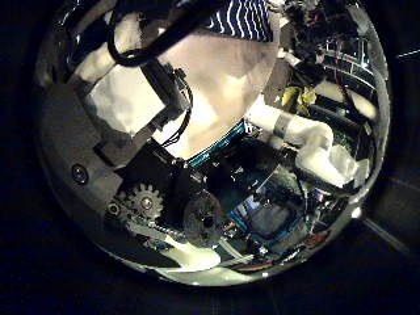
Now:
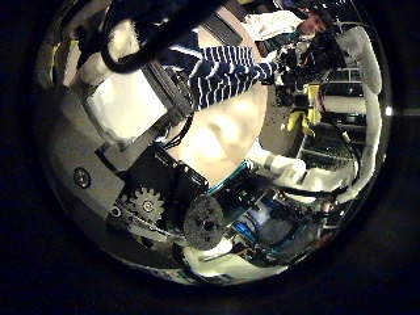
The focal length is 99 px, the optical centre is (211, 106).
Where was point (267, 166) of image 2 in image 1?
[278, 130]
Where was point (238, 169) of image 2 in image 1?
[230, 135]
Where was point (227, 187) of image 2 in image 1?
[215, 159]
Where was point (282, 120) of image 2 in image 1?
[278, 92]
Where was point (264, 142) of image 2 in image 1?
hidden
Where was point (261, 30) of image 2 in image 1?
out of view
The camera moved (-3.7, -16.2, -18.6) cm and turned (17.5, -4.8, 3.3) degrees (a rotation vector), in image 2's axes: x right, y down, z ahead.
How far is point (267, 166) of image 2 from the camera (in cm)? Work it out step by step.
Match in image 1: (278, 130)
Lens distortion: too large to triangulate
Depth: about 41.2 cm
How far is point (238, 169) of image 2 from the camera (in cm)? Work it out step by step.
Match in image 1: (230, 135)
Lens distortion: too large to triangulate
Depth: about 50.9 cm
